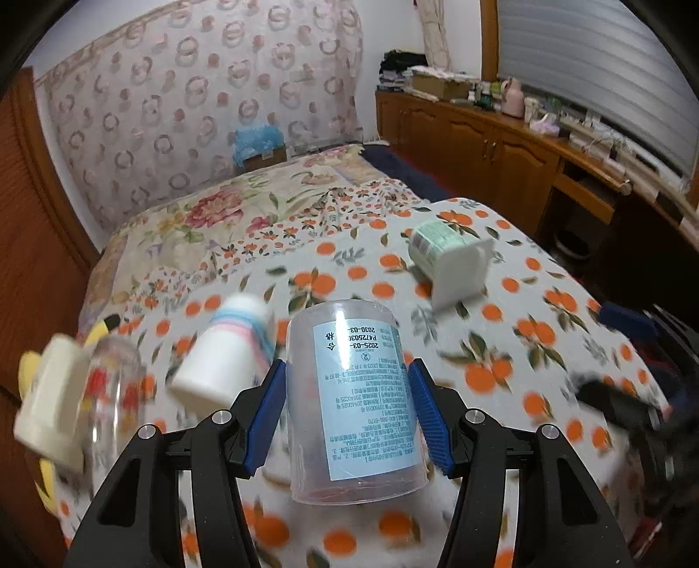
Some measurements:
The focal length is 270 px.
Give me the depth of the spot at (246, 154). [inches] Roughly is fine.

61

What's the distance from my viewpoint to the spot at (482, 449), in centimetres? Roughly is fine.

6

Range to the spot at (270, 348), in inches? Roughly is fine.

8

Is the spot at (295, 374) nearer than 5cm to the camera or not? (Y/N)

N

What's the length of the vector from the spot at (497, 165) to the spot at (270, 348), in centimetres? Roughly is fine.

142

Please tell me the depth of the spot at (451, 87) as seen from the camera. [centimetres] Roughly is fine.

116

